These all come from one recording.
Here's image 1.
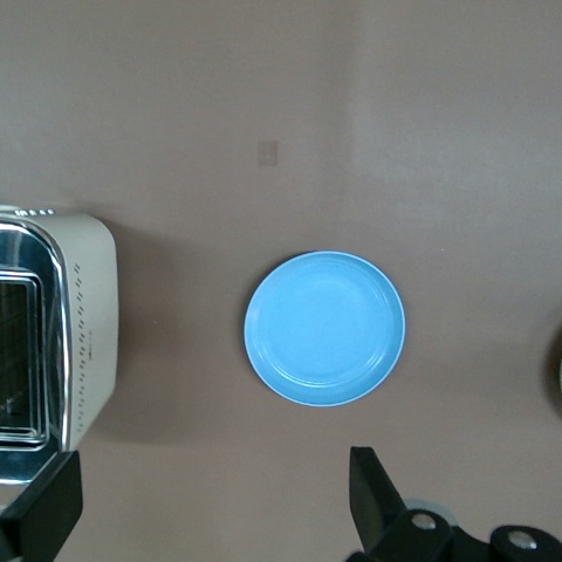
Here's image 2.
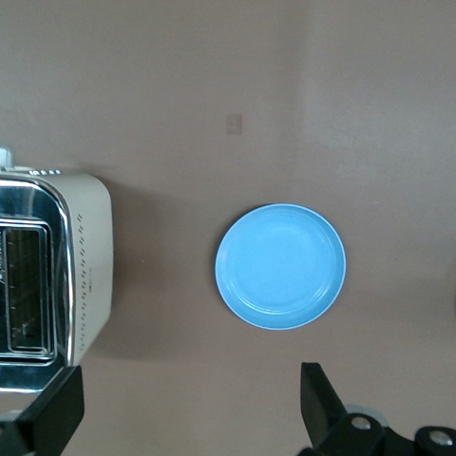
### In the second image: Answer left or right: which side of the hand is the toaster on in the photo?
left

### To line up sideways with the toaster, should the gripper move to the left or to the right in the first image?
left

